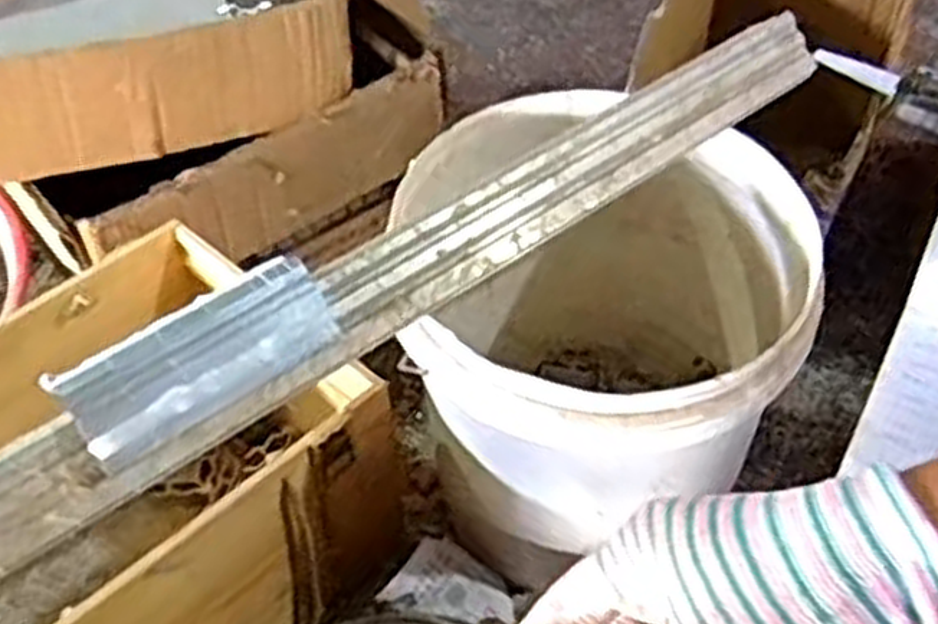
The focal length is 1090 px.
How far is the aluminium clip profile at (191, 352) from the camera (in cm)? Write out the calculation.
Opposite edges: (75, 427), (326, 294)
Real size ≈ 15.2 cm
Size in the image = sqrt((326 - 75)^2 + (427 - 294)^2) = 284 px
Depth = focal length * real size / size in the image = 1090 * 15.2 / 284 = 58.3 cm
